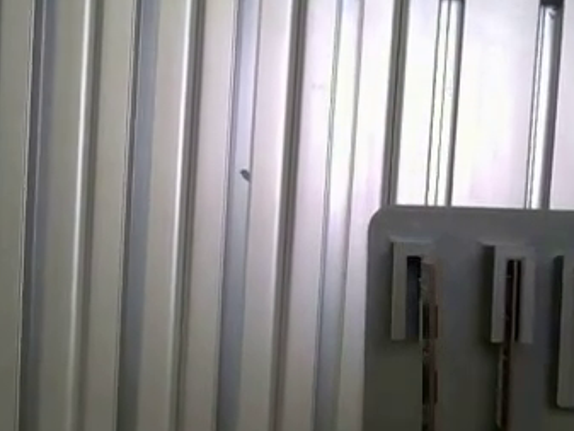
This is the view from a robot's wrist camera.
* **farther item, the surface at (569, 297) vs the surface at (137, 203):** The surface at (137, 203).
